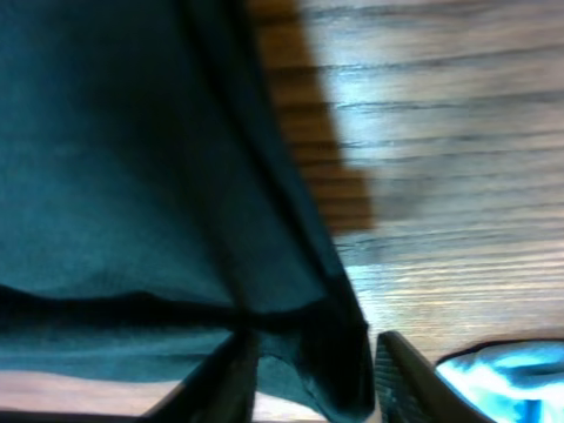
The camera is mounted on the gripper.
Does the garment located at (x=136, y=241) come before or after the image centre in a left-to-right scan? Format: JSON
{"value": "before"}
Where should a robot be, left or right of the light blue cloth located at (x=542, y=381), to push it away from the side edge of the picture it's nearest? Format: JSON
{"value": "right"}
